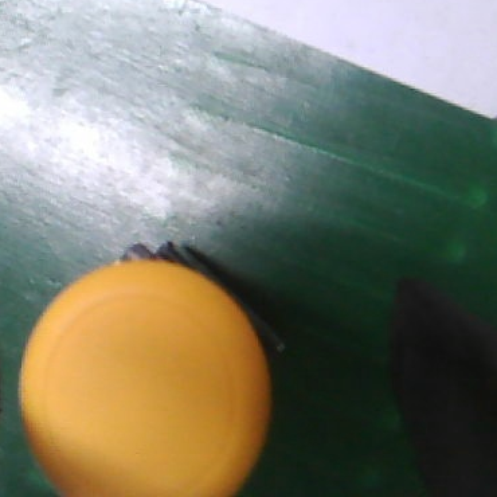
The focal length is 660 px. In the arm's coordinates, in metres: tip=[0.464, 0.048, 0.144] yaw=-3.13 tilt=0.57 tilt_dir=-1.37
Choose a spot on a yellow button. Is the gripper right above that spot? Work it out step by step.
Yellow button: pixel (145, 379)
Going straight down, the gripper lands at: (197, 339)
Error right in the picture ~ -0.005 m
Error up in the picture ~ -0.005 m
Picture right, in the arm's axes = (cos(yaw), sin(yaw)) = (cos(-3.13), sin(-3.13)) = (-1.000, -0.012)
Picture up, in the arm's axes = (-sin(yaw), cos(yaw)) = (0.012, -1.000)
Move = error right * picture right + error up * picture up = -0.005 * (-1.000, -0.012) + (-0.005) * (0.012, -1.000) = (0.005, 0.005) m
New position = tip + move = (0.464, 0.048) + (0.005, 0.005) = (0.469, 0.053) m
Length of the move = sqrt(0.005**2 + 0.005**2) = 0.007 m
Lined up (within 0.02 m)? 0.007 < 0.02, so yes
